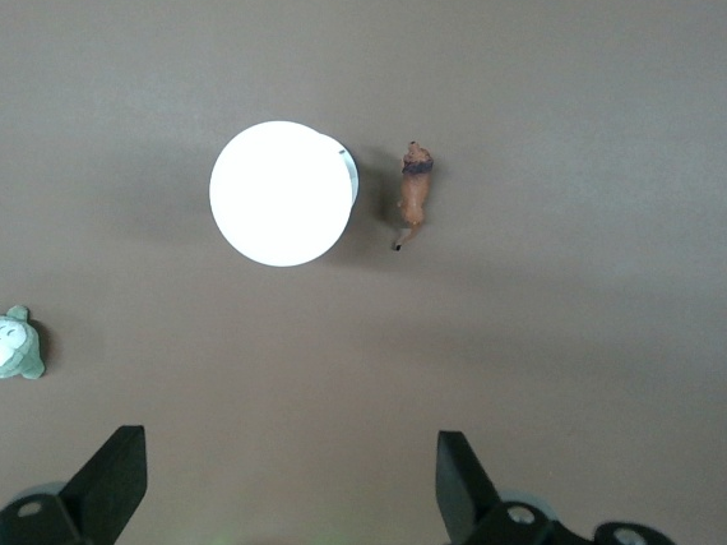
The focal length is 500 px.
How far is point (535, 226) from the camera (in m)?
0.619
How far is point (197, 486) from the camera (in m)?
0.704
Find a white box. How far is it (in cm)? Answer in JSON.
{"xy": [282, 193], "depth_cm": 39.6}
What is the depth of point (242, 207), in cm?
39.3
